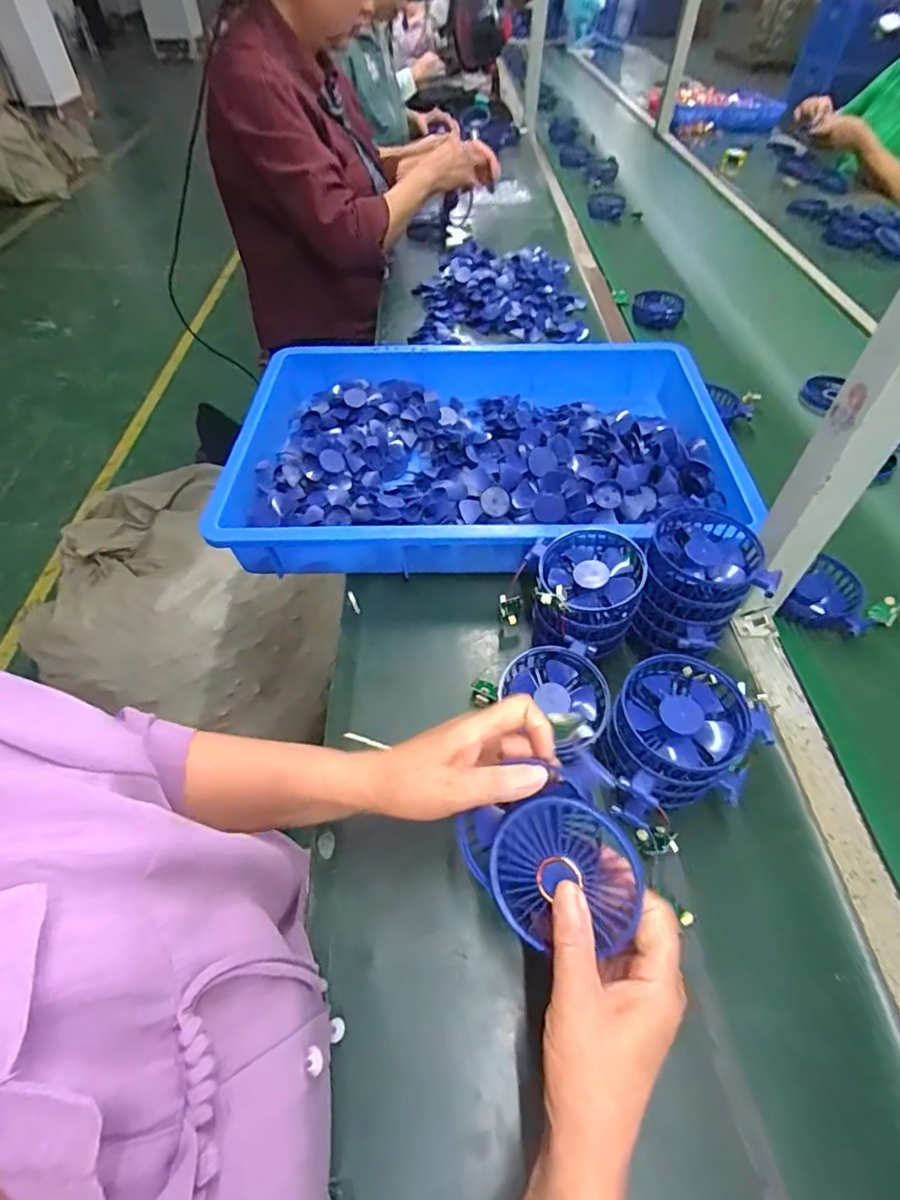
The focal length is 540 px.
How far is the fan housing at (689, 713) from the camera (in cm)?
40.3
